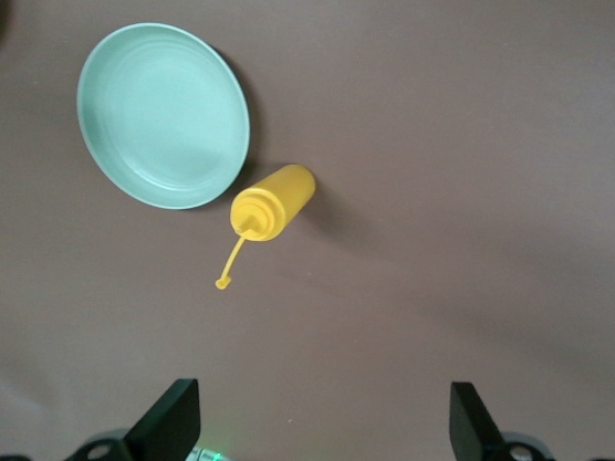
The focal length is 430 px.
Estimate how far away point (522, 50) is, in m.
0.418
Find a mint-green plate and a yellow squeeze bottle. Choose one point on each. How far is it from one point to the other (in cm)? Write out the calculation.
Mint-green plate: at (162, 115), depth ~ 48.4 cm
Yellow squeeze bottle: at (271, 202), depth ~ 35.6 cm
Gap across the image ~ 18.6 cm
Depth gap = 48.4 - 35.6 = 12.8 cm
Distance = sqrt(gap across the image**2 + depth gap**2) = sqrt(18.6**2 + 12.8**2) = 22.6 cm
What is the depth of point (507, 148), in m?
0.450
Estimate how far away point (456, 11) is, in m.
0.415
